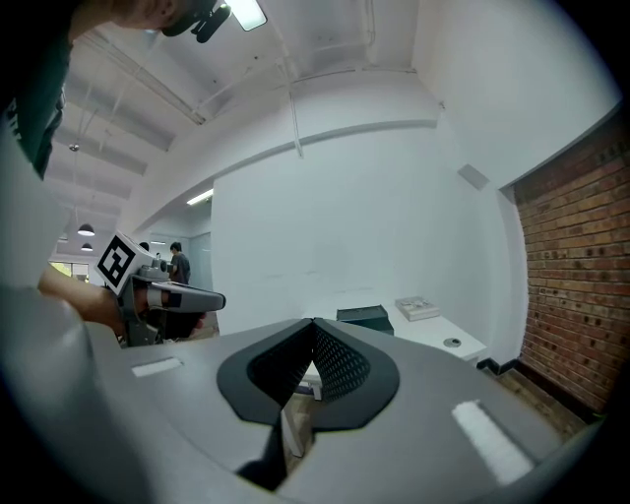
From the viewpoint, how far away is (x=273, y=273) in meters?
1.088

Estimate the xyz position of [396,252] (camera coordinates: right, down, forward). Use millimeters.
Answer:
(518, 28, 893)

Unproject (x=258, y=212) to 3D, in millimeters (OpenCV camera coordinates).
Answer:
(-475, -297, 1163)

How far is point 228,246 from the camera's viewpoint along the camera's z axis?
1218 mm

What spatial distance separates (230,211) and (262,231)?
0.432 meters

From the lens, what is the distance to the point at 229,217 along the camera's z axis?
1242 millimetres

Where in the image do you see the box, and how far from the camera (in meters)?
(365, 316), 0.647 meters

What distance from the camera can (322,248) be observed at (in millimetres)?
1012

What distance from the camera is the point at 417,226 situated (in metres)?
0.869

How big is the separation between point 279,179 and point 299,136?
421mm

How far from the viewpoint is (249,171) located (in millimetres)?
1232

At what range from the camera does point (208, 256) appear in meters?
2.870

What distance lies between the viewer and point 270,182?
1161 mm

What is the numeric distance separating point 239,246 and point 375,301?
1135 millimetres

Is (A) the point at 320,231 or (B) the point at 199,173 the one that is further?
(B) the point at 199,173

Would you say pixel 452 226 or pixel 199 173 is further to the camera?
pixel 199 173

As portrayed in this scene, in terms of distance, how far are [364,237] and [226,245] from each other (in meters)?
1.158

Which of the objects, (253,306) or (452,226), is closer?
(452,226)
